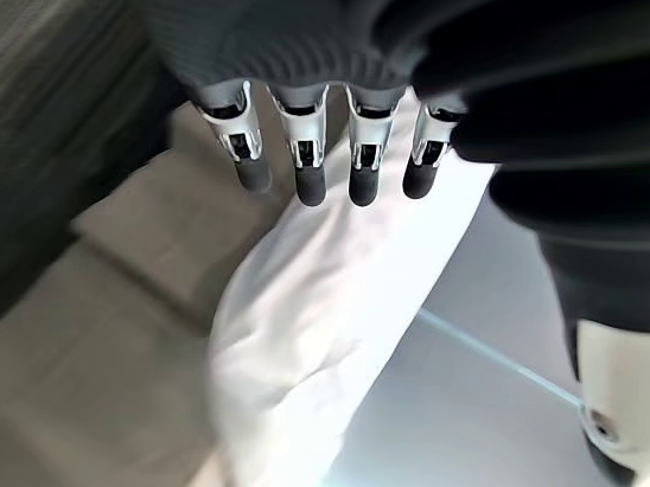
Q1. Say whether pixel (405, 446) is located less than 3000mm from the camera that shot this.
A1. yes

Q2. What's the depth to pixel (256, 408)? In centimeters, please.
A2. roughly 43.3cm

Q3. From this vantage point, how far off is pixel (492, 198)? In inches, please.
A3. roughly 3.4in

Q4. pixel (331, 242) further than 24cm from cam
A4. yes

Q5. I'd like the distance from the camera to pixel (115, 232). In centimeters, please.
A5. roughly 50.7cm

